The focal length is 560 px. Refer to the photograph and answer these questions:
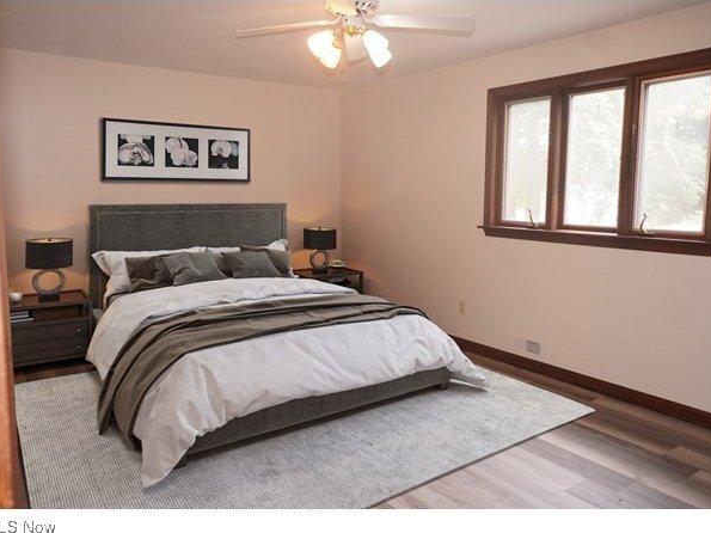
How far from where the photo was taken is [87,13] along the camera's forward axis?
3422 mm

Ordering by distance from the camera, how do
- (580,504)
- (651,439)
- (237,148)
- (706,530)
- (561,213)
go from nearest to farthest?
(706,530) < (580,504) < (651,439) < (561,213) < (237,148)

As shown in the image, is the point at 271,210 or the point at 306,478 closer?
the point at 306,478

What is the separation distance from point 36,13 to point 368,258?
3.56 m

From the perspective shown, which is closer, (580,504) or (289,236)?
(580,504)

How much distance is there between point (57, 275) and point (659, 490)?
4.38 meters

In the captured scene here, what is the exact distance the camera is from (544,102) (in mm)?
4248

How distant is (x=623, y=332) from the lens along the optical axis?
12.3ft

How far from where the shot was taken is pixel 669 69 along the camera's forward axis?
3.39 m

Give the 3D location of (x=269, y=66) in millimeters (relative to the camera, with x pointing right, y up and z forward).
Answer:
(-738, 1718, 4851)

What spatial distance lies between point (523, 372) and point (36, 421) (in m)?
3.32

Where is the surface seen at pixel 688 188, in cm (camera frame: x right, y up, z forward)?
(204, 48, 344)

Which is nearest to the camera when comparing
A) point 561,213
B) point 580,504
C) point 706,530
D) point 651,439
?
point 706,530

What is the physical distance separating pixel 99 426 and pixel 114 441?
0.17m

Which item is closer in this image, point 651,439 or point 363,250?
point 651,439

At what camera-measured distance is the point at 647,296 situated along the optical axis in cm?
359

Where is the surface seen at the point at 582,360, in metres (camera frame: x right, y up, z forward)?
(1.62, -0.67, 4.00)

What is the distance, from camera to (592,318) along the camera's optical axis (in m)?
3.92

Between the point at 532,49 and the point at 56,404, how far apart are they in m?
4.08

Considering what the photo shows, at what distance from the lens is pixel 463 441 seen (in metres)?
3.08

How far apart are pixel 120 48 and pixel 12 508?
4.44 meters

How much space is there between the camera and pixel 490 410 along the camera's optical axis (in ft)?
11.5

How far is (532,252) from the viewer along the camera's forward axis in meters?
4.30
